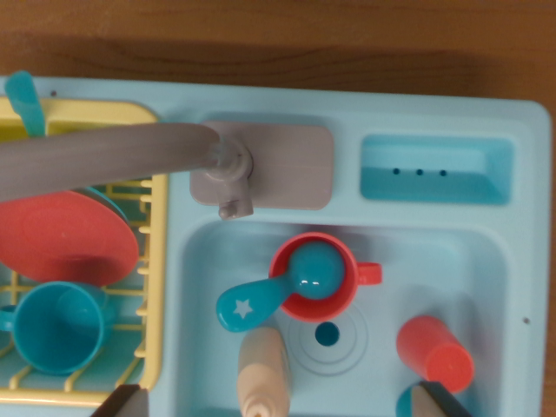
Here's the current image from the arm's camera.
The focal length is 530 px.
Find out if the surface at (x=453, y=14) is farther than 37 in from the camera
Return a boolean.
False
The surface at (x=173, y=13): more than 40 in from the lens or not? Return a boolean.
False
camera to the surface at (x=155, y=274) distance pls
(in inches) Leave out the unit.
12.6
Give the depth of the surface at (x=205, y=303) relative to the camera. (in inches) Leave out the unit.
15.0
What's the depth to the surface at (x=366, y=141)? (in inches) Leave out the unit.
13.4
